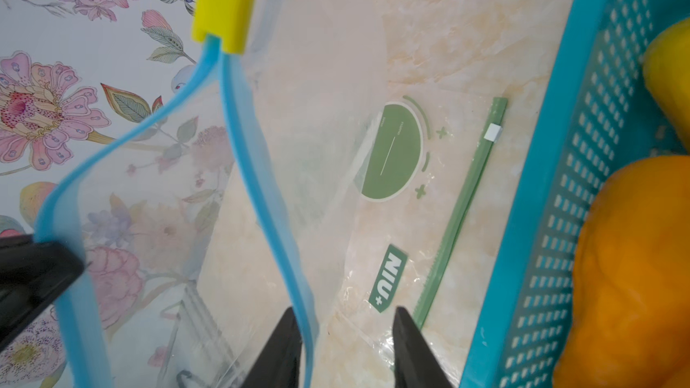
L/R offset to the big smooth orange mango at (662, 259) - 15 centimetres to the right.
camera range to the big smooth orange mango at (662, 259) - 13 centimetres.
